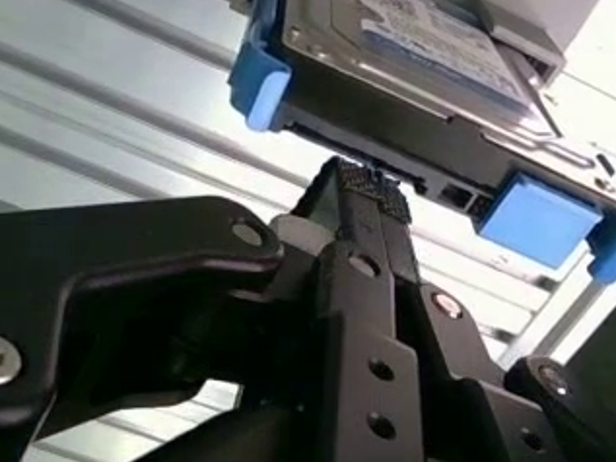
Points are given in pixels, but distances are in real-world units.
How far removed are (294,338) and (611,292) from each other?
1.128 ft

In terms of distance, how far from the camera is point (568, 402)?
4.33 inches

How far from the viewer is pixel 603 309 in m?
0.42

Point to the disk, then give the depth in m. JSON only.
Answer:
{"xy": [407, 53], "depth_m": 0.220}

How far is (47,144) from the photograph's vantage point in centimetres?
37.1

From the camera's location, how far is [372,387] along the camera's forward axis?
0.292ft

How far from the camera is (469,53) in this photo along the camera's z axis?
254mm

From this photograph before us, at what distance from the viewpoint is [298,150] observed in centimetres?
37.2

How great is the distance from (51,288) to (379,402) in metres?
0.04

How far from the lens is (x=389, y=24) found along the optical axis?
0.787ft

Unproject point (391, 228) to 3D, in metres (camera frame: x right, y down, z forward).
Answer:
(0.016, -0.001, 0.147)

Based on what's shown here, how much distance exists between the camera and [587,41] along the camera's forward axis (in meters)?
0.34

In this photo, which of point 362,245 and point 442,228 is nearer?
point 362,245

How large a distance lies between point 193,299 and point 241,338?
1.0 centimetres

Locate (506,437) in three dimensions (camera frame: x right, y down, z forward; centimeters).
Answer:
(2.3, 2.4, 9.1)

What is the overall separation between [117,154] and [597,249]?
0.793 feet

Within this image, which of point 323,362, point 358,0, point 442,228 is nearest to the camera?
point 323,362

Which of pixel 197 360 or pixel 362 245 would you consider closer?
pixel 197 360
